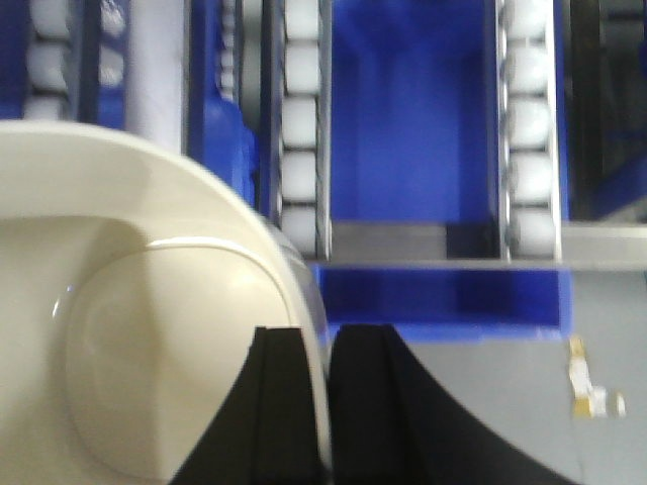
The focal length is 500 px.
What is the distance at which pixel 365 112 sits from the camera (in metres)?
0.834

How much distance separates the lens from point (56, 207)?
5.85 inches

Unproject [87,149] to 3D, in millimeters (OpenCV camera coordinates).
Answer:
(-56, -18, 119)

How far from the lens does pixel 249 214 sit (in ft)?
0.416

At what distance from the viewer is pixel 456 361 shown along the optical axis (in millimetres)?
917

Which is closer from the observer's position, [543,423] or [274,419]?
[274,419]

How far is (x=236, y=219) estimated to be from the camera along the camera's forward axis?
0.147m

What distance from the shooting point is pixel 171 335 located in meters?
0.170

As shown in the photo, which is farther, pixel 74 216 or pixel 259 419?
pixel 74 216

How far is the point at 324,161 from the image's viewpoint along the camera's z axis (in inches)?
12.51

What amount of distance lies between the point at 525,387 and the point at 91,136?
0.945 meters

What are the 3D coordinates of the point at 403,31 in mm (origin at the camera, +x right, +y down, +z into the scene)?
(124, -300, 776)

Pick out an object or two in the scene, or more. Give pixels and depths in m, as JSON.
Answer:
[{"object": "flat steel rail", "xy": [404, 248], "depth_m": 0.312}, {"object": "white bin", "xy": [122, 334], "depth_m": 0.171}]

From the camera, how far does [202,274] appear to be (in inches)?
6.78

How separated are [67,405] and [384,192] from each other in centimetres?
63.2

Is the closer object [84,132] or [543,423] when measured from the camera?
[84,132]

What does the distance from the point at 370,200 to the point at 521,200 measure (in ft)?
1.508

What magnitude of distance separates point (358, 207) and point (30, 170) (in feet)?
2.122
